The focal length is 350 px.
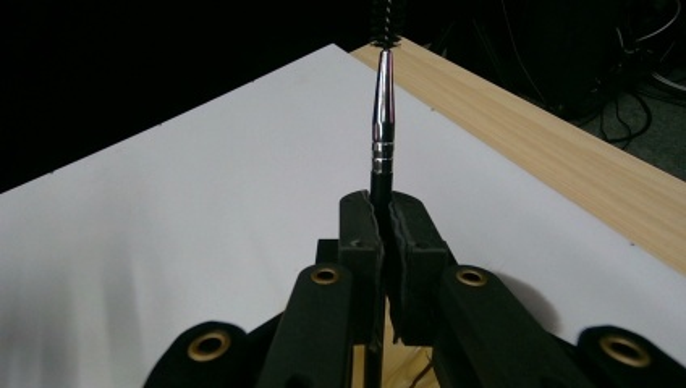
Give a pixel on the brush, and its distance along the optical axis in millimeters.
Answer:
[382, 104], 92 millimeters

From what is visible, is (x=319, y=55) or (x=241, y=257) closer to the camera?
(x=241, y=257)

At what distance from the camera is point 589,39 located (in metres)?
1.043

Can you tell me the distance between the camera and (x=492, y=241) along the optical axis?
25.1cm

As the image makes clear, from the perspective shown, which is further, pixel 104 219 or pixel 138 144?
pixel 138 144

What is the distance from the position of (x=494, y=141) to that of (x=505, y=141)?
0.034ft

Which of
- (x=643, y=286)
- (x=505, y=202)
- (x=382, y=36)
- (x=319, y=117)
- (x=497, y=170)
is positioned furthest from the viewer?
(x=319, y=117)

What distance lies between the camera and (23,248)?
32.9 centimetres

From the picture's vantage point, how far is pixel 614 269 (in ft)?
0.738

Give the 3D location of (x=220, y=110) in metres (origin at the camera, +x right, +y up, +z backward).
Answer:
(-0.146, 0.100, -0.422)

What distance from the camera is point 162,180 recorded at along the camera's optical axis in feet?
1.177

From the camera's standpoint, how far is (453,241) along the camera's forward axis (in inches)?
10.08

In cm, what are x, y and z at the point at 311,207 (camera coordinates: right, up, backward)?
(-2.7, -1.2, -30.1)

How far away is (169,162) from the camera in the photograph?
1.230ft

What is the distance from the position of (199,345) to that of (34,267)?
1.180ft

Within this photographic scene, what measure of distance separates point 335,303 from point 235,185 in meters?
0.293

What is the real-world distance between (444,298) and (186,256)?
0.271m

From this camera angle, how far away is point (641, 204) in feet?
0.905
